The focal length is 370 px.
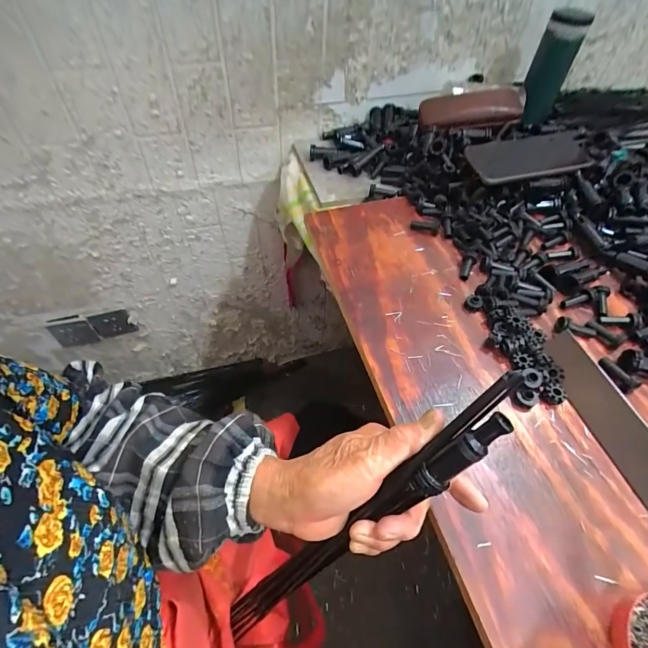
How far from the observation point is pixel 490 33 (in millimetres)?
634

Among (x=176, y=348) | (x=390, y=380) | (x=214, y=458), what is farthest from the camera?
(x=176, y=348)

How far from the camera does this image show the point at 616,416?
345 mm

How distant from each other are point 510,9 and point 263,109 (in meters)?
0.44

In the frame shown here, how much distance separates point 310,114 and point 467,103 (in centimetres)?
27.1

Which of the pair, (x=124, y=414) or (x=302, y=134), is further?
(x=302, y=134)

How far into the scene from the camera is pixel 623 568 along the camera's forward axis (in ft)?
0.88

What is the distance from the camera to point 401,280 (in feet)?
1.47

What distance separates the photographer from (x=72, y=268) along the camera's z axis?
2.446ft

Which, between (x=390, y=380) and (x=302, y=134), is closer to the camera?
(x=390, y=380)

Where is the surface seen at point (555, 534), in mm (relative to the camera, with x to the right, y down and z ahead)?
(179, 163, 284)

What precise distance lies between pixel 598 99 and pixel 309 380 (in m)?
1.06

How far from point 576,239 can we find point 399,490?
43.0cm

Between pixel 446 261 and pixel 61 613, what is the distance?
0.46 m

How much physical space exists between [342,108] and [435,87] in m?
0.19

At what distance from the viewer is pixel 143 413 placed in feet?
0.95

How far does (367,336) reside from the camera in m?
0.40

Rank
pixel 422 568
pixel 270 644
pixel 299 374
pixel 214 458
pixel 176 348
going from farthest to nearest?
pixel 299 374 → pixel 176 348 → pixel 422 568 → pixel 270 644 → pixel 214 458

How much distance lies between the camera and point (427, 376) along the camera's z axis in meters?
0.37

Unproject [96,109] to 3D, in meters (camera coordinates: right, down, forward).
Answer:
(-0.338, -0.318, 0.545)

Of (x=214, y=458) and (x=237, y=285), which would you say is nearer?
(x=214, y=458)

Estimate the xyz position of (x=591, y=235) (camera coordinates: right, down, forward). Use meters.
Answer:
(0.350, -0.115, 0.480)

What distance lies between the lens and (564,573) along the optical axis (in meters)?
0.27
